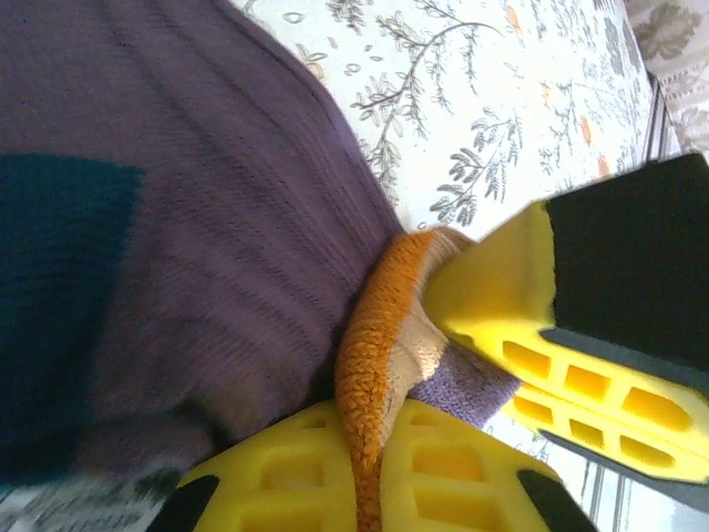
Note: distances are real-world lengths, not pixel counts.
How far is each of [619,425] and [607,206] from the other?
0.045 meters

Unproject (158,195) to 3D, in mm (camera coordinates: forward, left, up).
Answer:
(82, 38, 14)

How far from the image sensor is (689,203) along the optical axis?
8.0 cm

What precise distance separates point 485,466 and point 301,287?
0.170ft

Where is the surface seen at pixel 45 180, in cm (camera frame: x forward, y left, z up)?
(7.1, 5.2, 1.4)

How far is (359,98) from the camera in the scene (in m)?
0.136

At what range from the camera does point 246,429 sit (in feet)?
0.274

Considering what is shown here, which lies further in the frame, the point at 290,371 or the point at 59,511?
the point at 290,371

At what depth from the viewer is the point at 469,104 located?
0.187 m

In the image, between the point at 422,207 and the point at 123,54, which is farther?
the point at 422,207

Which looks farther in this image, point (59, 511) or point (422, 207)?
point (422, 207)

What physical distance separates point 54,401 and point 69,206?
0.105 ft

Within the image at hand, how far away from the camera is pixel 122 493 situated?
7.4 centimetres

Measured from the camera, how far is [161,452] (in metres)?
0.076

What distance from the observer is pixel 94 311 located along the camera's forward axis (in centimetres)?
7.3

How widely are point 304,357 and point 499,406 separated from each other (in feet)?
0.151

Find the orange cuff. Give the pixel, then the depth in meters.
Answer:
[371,333], 0.090 meters

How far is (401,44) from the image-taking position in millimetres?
158
